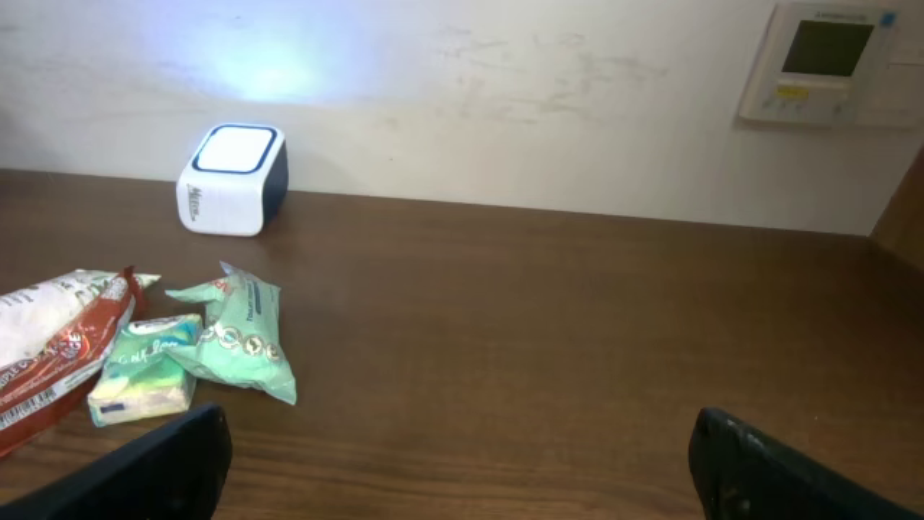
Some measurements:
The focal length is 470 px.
**Question:** Which edge should a side-to-side scan start from, right or left, if the green packet at pixel (236, 356) is meant to come after the red crinkled snack packet at pixel (46, 383)?
**Answer:** left

**Question:** If this shot were printed on clear film and looked at from the front, would the green packet at pixel (236, 356) appear on the right or left of the red crinkled snack packet at pixel (46, 383)?
**Answer:** right

